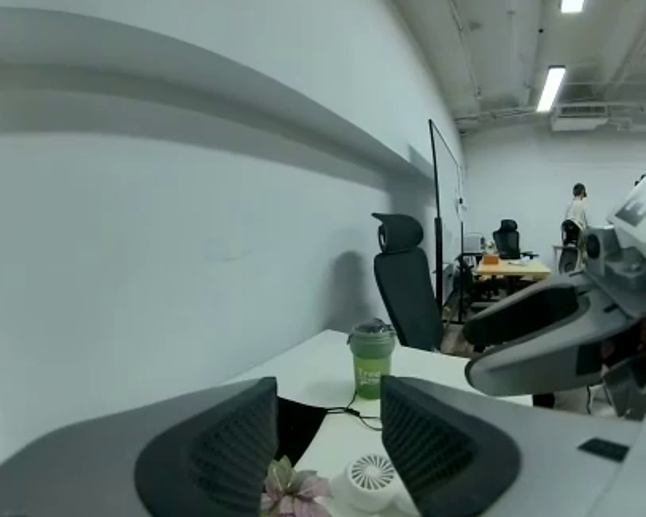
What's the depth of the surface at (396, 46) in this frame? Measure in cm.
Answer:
around 129.5 centimetres
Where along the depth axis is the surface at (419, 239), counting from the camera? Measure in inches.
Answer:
around 40.2 inches
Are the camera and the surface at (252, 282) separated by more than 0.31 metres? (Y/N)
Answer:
Y
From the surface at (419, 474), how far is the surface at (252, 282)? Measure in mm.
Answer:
around 635 millimetres
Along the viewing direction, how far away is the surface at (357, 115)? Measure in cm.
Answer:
around 81.3 centimetres
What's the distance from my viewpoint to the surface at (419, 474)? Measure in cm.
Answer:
around 6.9 centimetres
